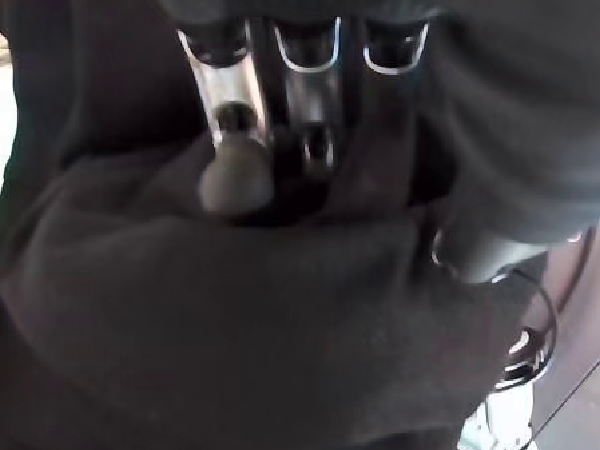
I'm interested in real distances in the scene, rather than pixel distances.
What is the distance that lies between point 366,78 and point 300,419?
8.8 centimetres

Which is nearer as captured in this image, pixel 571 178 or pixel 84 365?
pixel 571 178

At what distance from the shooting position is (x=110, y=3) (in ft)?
0.436

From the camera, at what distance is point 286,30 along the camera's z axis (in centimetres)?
9.9

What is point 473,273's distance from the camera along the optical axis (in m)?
0.090

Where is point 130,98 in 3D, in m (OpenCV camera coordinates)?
(-0.051, -0.038, 0.137)

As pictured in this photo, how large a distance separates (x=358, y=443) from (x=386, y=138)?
0.259 feet

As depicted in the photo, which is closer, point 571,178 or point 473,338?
point 571,178

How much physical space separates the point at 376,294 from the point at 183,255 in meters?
0.047

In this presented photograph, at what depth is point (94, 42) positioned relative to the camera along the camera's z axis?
134 mm

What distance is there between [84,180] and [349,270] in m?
0.080

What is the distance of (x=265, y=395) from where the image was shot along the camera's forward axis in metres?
0.100

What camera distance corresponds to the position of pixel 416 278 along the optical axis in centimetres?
9.9

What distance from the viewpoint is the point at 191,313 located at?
0.103 metres

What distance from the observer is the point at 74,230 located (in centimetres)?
11.7

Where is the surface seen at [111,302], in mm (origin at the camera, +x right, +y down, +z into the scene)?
(-47, 20, 107)

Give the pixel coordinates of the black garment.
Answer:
(202, 359)

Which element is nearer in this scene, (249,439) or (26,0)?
(249,439)
